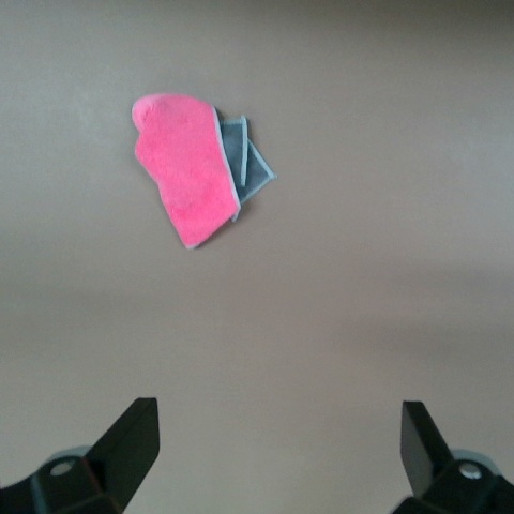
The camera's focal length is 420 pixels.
the pink cloth at pixel <178, 147> left/right of gripper: Left.
the pink cloth at pixel <178, 147> along-axis distance ahead of gripper: 35.0 centimetres.
